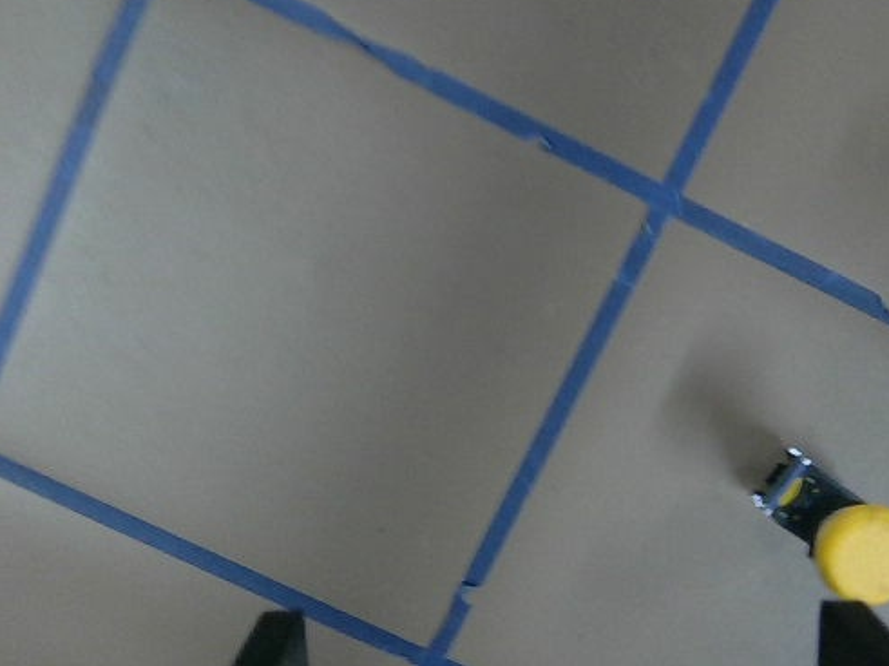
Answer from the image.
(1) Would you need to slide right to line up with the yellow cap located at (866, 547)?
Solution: Yes
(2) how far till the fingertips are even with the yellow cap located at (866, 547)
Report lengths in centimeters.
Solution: 15.2 cm
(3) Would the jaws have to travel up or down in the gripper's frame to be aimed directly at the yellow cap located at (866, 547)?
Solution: Down
